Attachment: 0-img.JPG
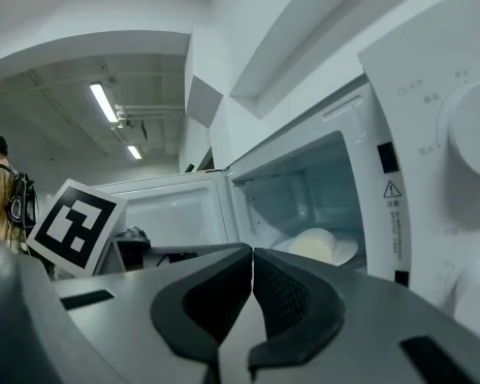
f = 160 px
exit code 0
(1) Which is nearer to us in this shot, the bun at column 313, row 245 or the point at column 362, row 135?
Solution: the point at column 362, row 135
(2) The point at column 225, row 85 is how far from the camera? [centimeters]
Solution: approximately 74.9 centimetres
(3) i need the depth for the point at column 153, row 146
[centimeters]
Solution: approximately 461.0 centimetres
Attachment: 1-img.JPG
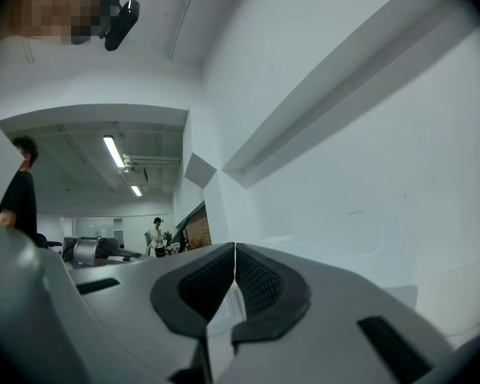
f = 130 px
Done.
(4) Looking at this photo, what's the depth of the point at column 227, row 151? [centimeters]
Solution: approximately 76.6 centimetres
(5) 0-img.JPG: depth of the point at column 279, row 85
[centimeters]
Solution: approximately 60.1 centimetres
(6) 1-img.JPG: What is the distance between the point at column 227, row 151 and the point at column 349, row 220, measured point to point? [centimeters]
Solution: approximately 69.9 centimetres
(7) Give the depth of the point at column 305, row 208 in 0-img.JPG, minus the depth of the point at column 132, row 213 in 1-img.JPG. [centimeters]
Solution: -386.4 centimetres
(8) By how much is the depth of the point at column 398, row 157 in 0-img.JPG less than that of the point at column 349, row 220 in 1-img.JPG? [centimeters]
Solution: 32.0 centimetres
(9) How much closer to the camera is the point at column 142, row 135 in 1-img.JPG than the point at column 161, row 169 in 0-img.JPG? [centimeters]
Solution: 298.4 centimetres
